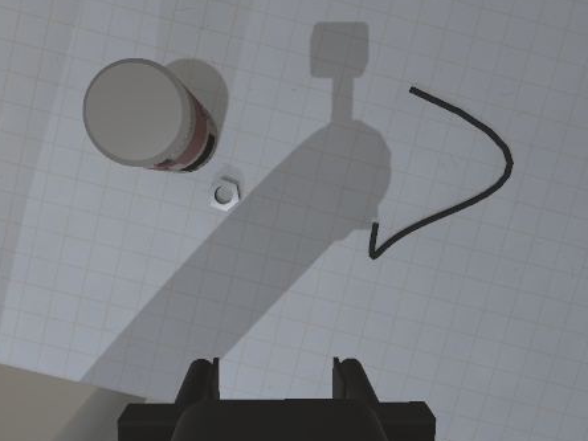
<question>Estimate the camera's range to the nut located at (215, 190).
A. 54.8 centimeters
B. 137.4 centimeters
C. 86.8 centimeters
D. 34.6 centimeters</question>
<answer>D</answer>
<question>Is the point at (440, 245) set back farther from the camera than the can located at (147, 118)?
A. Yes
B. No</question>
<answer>A</answer>
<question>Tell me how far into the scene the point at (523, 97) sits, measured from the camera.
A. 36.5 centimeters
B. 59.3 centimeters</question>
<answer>A</answer>
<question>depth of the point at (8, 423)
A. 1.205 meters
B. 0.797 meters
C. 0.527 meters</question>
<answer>A</answer>
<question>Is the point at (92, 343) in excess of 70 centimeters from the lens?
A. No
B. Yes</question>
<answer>A</answer>
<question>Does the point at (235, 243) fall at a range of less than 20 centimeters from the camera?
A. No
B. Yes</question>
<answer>A</answer>
